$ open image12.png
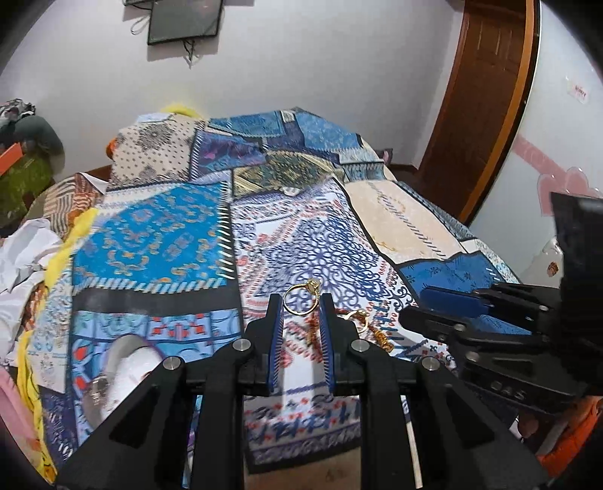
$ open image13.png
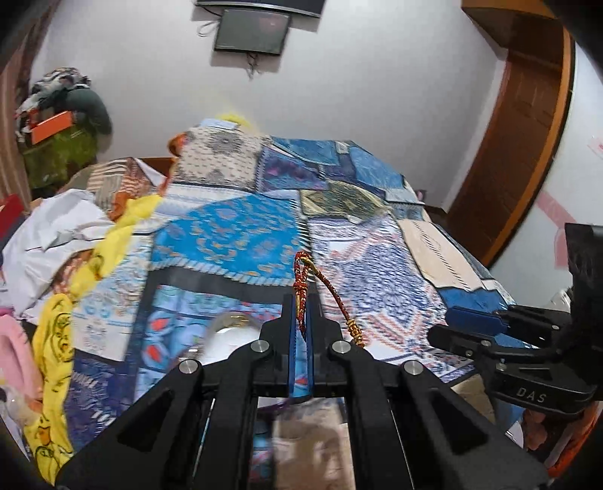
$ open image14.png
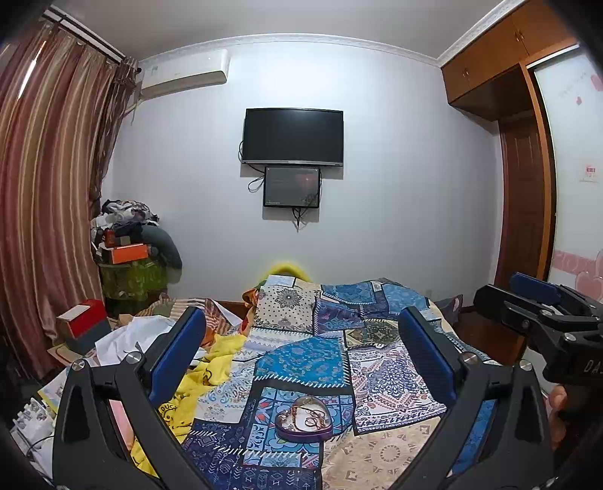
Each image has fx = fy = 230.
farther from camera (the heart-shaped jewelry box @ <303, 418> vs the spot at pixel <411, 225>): The spot at pixel <411, 225>
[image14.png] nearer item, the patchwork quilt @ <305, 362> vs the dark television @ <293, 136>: The patchwork quilt
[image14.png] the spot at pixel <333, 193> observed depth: 169 centimeters
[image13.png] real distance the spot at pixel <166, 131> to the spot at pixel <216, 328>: 151 centimeters
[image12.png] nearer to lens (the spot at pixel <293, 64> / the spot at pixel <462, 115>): The spot at pixel <293, 64>
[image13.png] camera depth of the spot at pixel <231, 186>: 54 centimeters
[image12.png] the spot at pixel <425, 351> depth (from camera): 15 centimeters
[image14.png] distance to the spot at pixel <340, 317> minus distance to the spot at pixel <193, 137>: -69 centimeters
